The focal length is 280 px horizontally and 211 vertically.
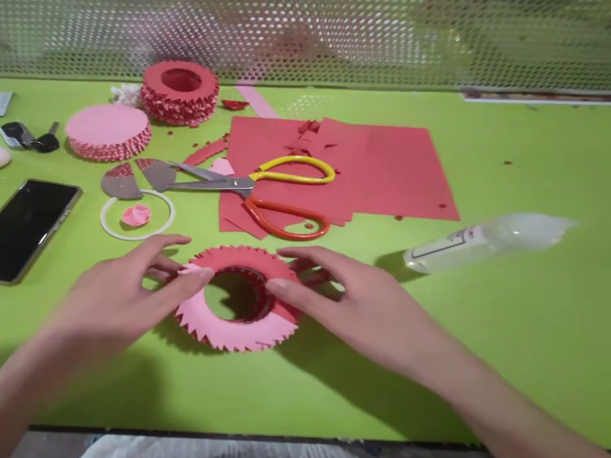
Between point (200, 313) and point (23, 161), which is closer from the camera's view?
point (200, 313)

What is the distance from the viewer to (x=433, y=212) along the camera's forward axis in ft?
1.422

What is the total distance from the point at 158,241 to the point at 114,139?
0.213 m

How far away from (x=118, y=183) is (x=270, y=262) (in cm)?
24.2

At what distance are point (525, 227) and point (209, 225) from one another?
270 millimetres

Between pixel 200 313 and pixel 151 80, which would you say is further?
pixel 151 80

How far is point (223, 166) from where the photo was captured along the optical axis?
1.208 feet

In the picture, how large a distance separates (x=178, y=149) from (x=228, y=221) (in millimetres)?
165

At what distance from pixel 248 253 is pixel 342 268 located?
0.257ft

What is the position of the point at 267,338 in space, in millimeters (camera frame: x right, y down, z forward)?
(-29, 110, 224)

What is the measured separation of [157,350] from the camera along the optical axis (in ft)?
0.785

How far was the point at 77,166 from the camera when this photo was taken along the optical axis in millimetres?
304

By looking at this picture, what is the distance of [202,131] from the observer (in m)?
0.396

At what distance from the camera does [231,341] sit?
20.9cm

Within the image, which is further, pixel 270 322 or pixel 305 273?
pixel 305 273

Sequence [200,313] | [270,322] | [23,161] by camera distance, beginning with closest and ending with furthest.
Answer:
[200,313]
[270,322]
[23,161]

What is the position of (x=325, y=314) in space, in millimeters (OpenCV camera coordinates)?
(12, 80, 221)

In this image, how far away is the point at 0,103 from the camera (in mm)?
303

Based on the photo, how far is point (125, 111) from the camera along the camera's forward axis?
322mm

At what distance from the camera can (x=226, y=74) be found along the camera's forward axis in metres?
0.445

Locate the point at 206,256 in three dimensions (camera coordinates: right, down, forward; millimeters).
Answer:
(-80, 31, 227)

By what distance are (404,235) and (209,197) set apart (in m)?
0.243

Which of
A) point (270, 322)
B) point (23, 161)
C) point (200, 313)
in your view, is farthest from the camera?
point (23, 161)
